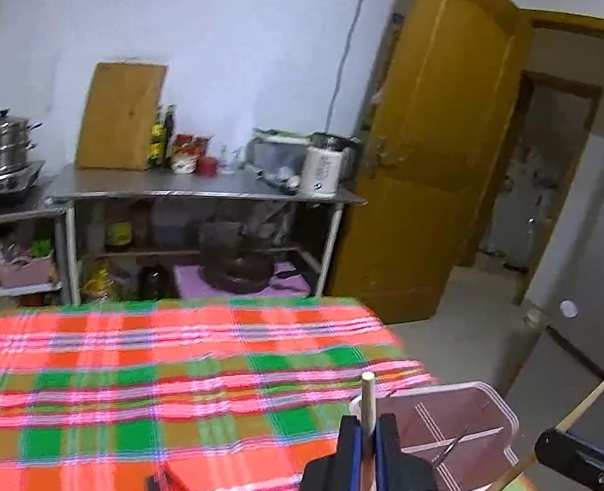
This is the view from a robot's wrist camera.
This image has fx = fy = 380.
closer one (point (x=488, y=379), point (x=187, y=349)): point (x=187, y=349)
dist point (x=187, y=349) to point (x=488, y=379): 5.7 feet
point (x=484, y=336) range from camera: 7.1 feet
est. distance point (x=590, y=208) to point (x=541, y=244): 1.8 feet
